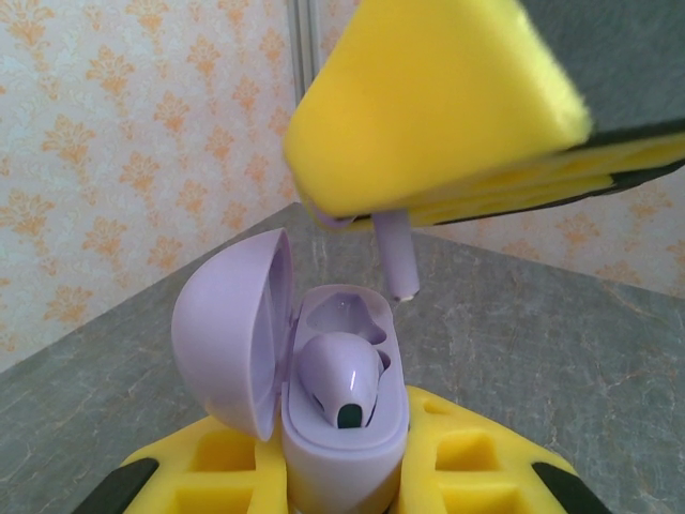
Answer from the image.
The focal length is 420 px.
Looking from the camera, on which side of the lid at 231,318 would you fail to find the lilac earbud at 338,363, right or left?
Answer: Left
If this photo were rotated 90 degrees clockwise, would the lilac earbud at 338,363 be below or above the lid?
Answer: Below
